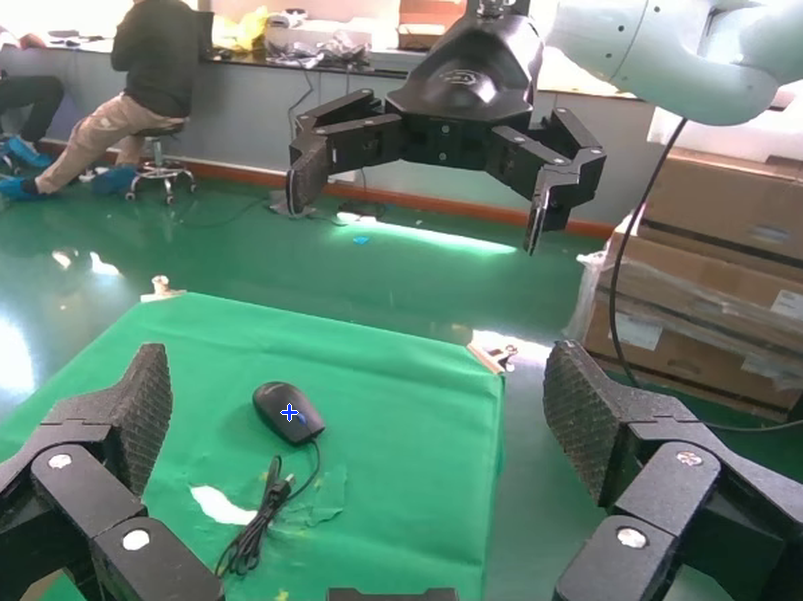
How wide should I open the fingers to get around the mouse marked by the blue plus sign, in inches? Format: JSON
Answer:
{"value_in": 2.3}
